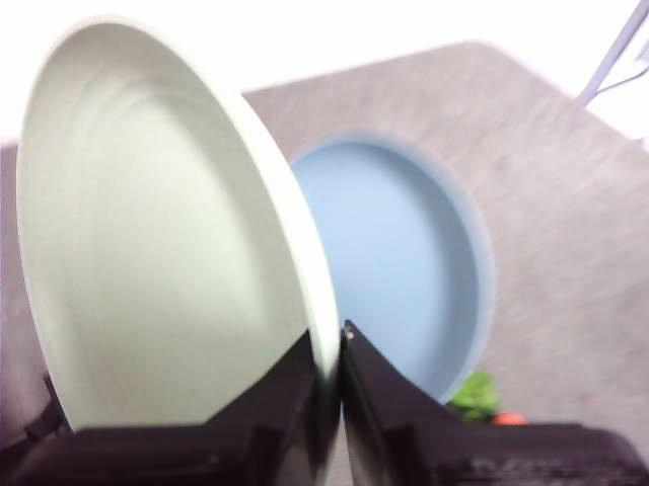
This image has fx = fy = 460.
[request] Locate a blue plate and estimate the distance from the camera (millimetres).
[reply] x=406, y=272, 312 mm
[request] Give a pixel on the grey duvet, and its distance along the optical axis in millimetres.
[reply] not in frame
